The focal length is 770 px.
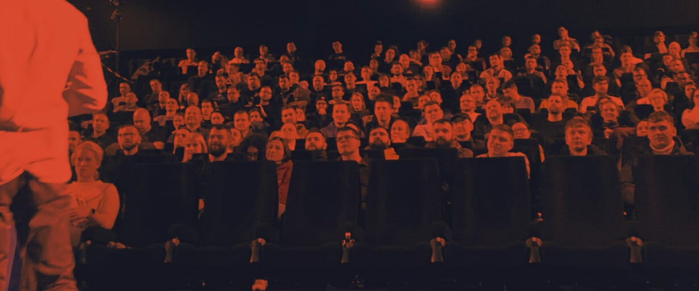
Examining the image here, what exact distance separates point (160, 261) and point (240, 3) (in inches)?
352

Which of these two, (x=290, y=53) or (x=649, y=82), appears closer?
(x=649, y=82)

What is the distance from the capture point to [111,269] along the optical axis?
4.03 metres

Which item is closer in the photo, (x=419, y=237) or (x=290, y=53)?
(x=419, y=237)

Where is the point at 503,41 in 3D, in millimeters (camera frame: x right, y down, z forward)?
(2086, -1416, 10401)

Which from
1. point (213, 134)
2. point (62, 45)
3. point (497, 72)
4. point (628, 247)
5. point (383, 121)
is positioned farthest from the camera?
point (497, 72)

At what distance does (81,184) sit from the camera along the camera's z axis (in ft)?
13.3

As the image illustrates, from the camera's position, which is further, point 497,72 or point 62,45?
point 497,72

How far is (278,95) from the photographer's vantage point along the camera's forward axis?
9.03 metres

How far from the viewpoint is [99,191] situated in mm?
4027

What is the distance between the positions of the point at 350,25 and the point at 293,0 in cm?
102

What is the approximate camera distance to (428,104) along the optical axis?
6486mm

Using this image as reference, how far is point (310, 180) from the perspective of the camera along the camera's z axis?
4128 millimetres

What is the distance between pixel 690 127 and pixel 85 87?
213 inches

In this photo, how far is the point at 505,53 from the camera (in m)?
9.84

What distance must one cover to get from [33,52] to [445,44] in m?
10.6

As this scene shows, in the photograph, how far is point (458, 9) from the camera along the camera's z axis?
12.0 meters

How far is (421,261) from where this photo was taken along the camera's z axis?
383 centimetres

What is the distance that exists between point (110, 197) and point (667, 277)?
2.81 meters

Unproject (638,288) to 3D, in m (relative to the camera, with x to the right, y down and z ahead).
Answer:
(1.47, 0.73, 3.95)

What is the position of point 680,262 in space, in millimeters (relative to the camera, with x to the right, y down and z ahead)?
(1564, 551, 3655)

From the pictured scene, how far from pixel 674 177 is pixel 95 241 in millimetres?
2999

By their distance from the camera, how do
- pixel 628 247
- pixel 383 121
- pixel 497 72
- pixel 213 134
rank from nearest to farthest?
pixel 628 247 → pixel 213 134 → pixel 383 121 → pixel 497 72
